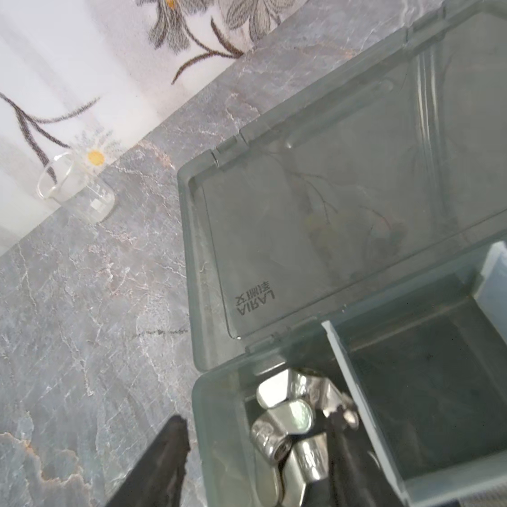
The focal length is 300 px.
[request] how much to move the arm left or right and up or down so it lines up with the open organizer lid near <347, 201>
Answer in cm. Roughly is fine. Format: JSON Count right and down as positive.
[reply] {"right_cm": 7, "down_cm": -3}
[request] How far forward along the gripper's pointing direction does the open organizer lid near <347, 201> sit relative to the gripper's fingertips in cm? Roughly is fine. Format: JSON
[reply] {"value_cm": 15}
